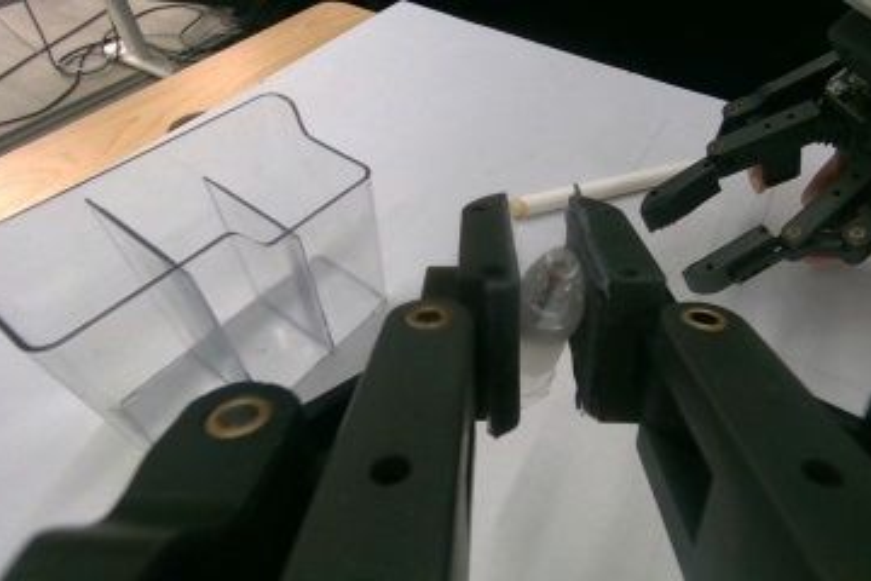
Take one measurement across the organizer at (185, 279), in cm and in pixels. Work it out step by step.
Real span ≈ 12.5 cm
Opposite edges: (36, 359), (371, 191)
Apparent span = √((371 - 36)² + (359 - 191)²) = 375 px
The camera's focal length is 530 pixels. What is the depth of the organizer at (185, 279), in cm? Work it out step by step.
Depth = focal length × real span / apparent span = 530 × 12.5 / 375 = 17.7 cm
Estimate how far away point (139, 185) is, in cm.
19.8
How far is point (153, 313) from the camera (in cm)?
16.2
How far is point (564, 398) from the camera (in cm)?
25.4
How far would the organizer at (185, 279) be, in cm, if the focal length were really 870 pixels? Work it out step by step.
Depth = focal length × real span / apparent span = 870 × 12.5 / 375 = 29.0 cm
